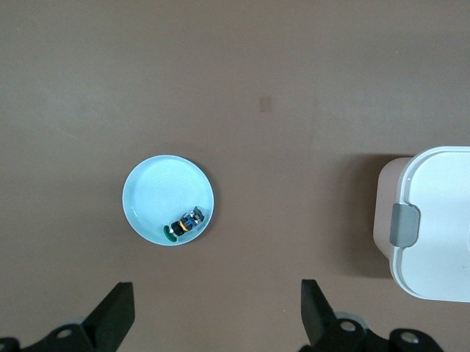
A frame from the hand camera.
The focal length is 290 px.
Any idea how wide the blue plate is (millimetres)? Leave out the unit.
185
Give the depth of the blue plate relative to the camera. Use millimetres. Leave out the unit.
581
